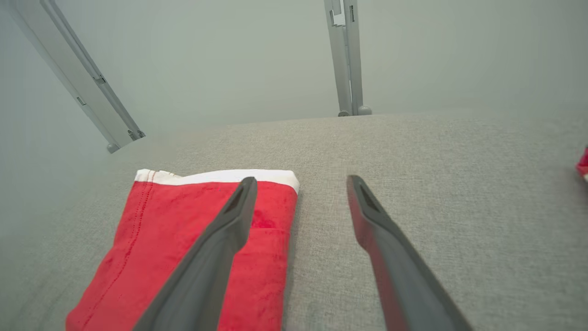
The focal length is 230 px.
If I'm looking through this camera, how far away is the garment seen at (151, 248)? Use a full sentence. The distance between the lens and the garment seen at (151, 248) is 19.1 centimeters.
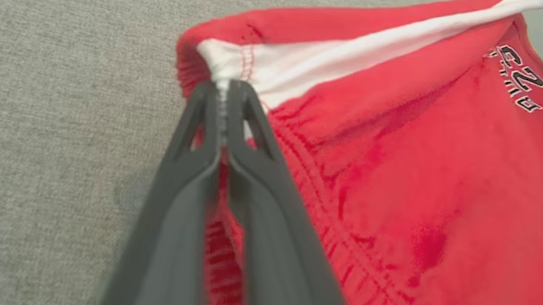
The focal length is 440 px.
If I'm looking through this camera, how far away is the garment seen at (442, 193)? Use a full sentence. The distance between the lens and the garment seen at (442, 193) is 20.1 centimeters.
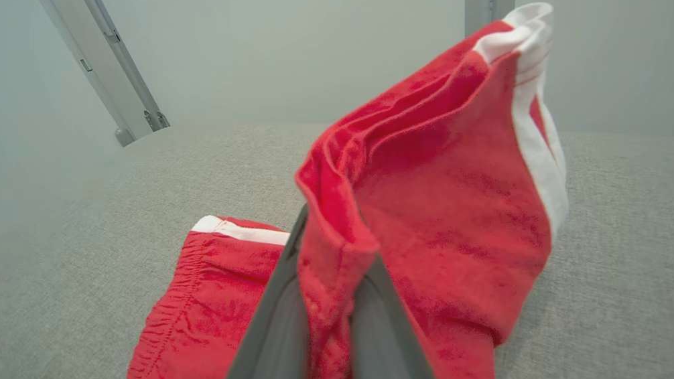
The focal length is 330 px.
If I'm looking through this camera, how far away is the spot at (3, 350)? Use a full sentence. The distance between the lens and the spot at (3, 350) is 24.7 centimeters.
